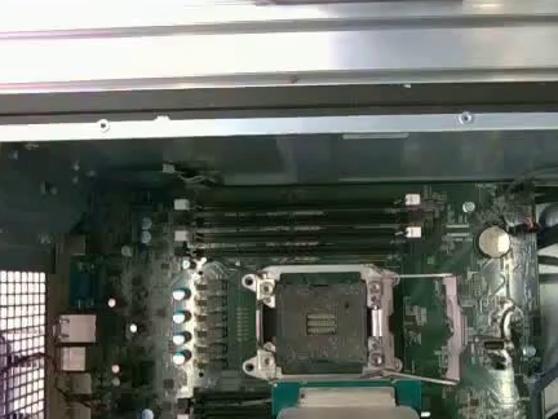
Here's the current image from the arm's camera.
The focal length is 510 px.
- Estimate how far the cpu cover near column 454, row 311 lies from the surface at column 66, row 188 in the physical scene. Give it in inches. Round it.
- 10 in
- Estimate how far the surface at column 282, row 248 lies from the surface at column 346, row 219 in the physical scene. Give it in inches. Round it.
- 2 in
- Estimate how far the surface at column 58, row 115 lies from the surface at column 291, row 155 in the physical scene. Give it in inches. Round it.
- 5 in
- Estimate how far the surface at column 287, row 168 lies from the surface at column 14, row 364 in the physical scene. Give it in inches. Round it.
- 7 in
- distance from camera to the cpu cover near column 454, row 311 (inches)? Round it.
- 13 in
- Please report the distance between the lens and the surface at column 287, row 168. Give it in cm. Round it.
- 31 cm
